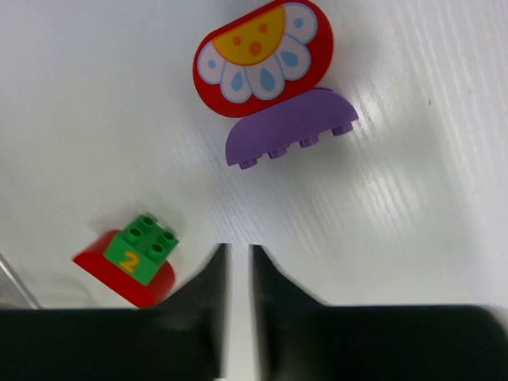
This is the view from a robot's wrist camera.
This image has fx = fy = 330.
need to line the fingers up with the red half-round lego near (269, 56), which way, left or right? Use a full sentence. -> To center on the red half-round lego near (269, 56), the arm must translate right.
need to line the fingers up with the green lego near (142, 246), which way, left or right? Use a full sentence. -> To center on the green lego near (142, 246), the arm must translate left.
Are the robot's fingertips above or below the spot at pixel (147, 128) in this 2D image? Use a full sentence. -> The robot's fingertips appear below the spot at pixel (147, 128) in the 2D image.
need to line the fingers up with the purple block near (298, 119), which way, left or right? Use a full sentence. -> To center on the purple block near (298, 119), the arm must translate right.
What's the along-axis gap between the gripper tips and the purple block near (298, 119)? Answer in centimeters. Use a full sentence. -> The purple block near (298, 119) lies ahead of the gripper tips, along the gripper axis, by 4.3 cm.
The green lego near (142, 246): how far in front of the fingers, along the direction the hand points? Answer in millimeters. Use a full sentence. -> Only counting the approach direction, the green lego near (142, 246) is forward of the fingertip plane by 31 mm.
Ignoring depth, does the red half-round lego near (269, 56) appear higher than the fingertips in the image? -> Yes.
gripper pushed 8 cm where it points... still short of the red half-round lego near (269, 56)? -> no
